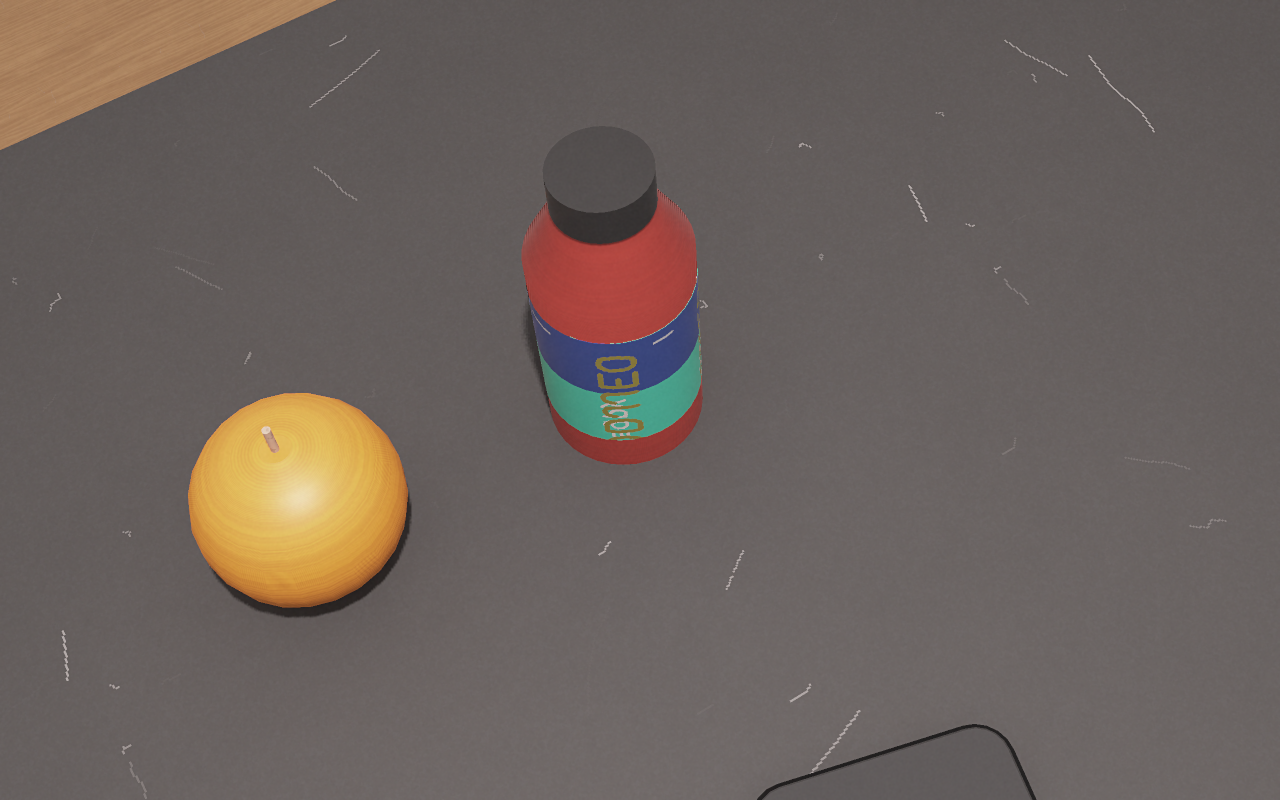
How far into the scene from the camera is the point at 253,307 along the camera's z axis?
55.0 centimetres

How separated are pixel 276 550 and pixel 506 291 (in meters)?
0.140

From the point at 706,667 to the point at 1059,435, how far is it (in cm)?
13.5

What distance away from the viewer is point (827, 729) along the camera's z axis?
457mm

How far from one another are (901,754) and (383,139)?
0.958ft

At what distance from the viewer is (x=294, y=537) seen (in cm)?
44.4

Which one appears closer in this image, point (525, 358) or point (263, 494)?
point (263, 494)

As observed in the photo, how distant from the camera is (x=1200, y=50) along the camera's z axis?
0.588 metres

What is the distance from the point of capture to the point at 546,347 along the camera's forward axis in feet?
1.544

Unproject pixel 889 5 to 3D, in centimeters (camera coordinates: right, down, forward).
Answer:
(9.4, -14.9, 61.0)

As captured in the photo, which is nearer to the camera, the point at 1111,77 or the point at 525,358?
the point at 525,358

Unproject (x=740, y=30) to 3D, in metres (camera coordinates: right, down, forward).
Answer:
(0.038, -0.139, 0.607)

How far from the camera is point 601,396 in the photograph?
47.5cm

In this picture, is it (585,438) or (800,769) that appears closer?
(800,769)

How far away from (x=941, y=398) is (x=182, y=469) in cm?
24.4

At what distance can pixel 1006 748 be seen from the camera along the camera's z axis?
44.3 cm

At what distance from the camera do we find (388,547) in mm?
466
